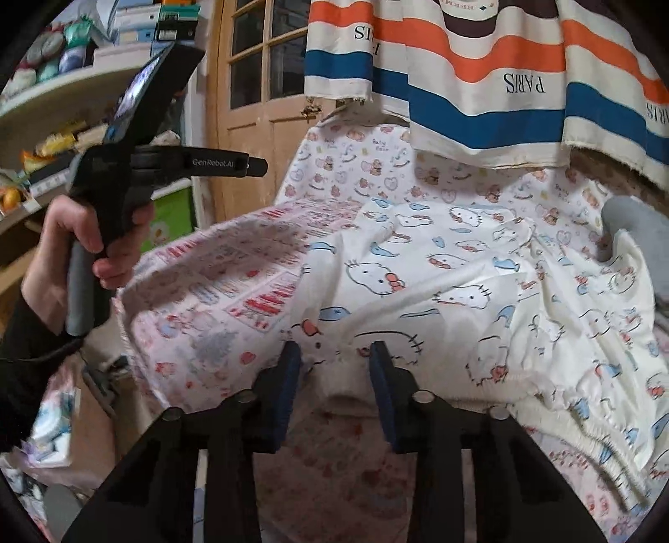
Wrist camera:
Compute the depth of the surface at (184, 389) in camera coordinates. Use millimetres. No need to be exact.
124 millimeters

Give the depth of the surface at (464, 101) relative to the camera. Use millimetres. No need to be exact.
312 millimeters

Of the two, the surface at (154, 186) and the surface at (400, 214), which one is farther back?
The surface at (400, 214)

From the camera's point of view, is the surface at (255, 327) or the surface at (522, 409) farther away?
The surface at (255, 327)

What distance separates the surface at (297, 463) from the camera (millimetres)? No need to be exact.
96 millimeters

